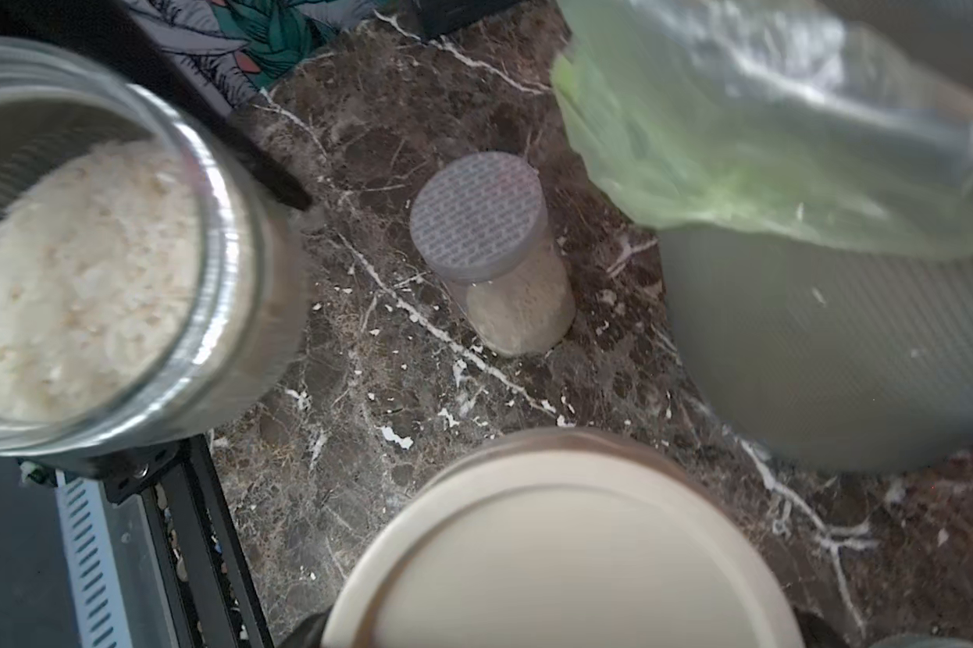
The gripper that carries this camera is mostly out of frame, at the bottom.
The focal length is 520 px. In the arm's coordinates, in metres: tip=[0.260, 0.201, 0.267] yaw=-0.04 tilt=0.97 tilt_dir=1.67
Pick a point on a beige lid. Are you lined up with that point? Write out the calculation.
Beige lid: pixel (557, 620)
Spot straight below the gripper: (557, 638)
Gap right in the image: about 0.003 m
Gap up in the image: about 0.002 m
Image right, in the arm's axes = (cos(yaw), sin(yaw)) = (cos(-0.04), sin(-0.04)) = (0.999, -0.040)
Image up, in the arm's axes = (-sin(yaw), cos(yaw)) = (0.040, 0.999)
Move = gap right * image right + gap up * image up = 0.003 * (0.999, -0.040) + 0.002 * (0.040, 0.999) = (0.003, 0.002) m
Target = tip + move = (0.260, 0.201) + (0.003, 0.002) = (0.263, 0.203) m
Distance to move = sqrt(0.003^2 + 0.002^2) = 0.004 m
Lined up (within 0.02 m)? 0.004 < 0.02, so yes
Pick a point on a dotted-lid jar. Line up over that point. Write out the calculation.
Dotted-lid jar: pixel (487, 237)
Spot straight below the gripper: (557, 638)
Gap right in the image: about -0.068 m
Gap up in the image: about 0.192 m
Image right, in the arm's axes = (cos(yaw), sin(yaw)) = (cos(-0.04), sin(-0.04)) = (0.999, -0.040)
Image up, in the arm's axes = (-sin(yaw), cos(yaw)) = (0.040, 0.999)
Move = gap right * image right + gap up * image up = -0.068 * (0.999, -0.040) + 0.192 * (0.040, 0.999) = (-0.060, 0.195) m
Target = tip + move = (0.260, 0.201) + (-0.060, 0.195) = (0.200, 0.396) m
Distance to move = sqrt((-0.060)^2 + 0.195^2) = 0.204 m
Lined up before the move (within 0.02 m)? 0.204 >= 0.02, so no
